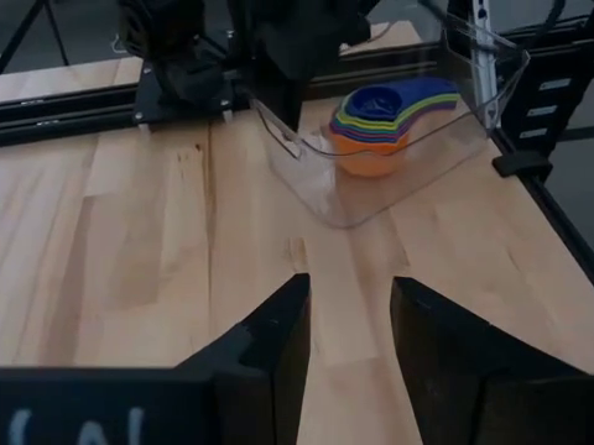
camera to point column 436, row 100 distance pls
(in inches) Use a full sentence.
From where the picture was taken, point column 436, row 100 is about 16.5 in away.

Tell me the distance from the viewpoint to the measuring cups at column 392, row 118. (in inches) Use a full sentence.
The measuring cups at column 392, row 118 has a depth from the camera of 15.6 in.

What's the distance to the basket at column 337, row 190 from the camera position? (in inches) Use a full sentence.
The camera is separated from the basket at column 337, row 190 by 17.1 in.

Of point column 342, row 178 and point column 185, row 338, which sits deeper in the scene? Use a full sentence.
Ranking point column 342, row 178 and point column 185, row 338 by depth, the farther comes out as point column 342, row 178.

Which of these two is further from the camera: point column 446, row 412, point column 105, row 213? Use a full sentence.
Of point column 446, row 412 and point column 105, row 213, the more distant from the viewpoint is point column 105, row 213.

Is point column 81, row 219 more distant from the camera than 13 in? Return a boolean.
true

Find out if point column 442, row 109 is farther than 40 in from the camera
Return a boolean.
false

